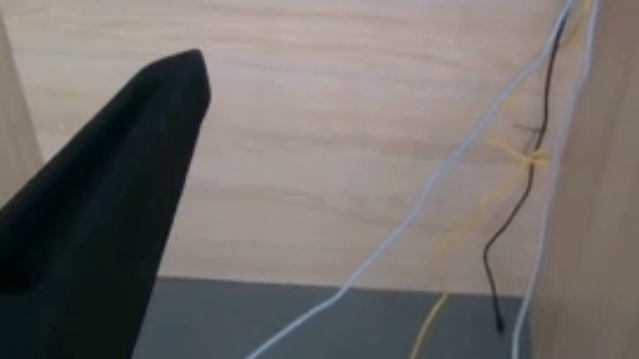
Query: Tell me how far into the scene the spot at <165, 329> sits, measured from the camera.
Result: about 1.211 m
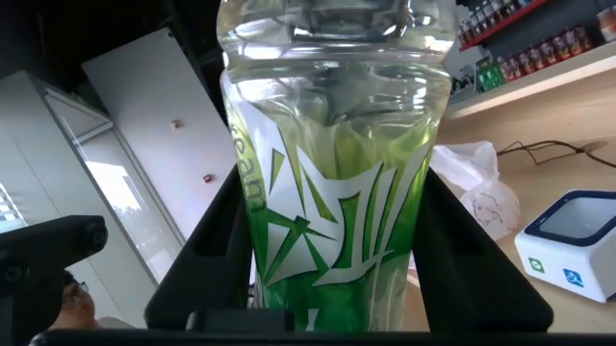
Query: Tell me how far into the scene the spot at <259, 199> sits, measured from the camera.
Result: about 0.086 m
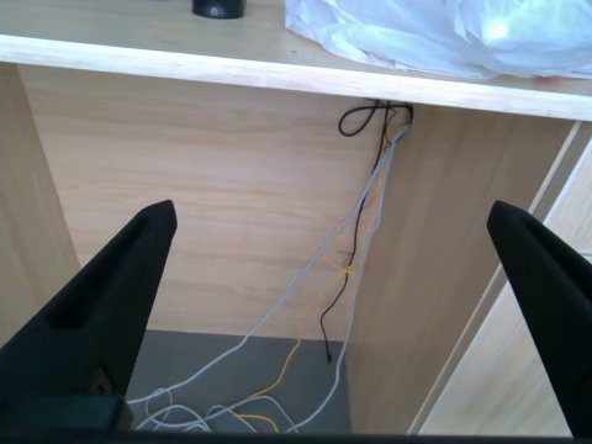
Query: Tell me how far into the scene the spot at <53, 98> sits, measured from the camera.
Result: about 0.776 m
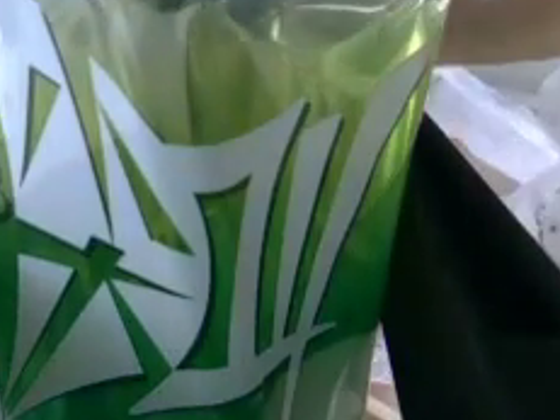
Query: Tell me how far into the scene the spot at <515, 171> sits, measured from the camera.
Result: about 0.665 m
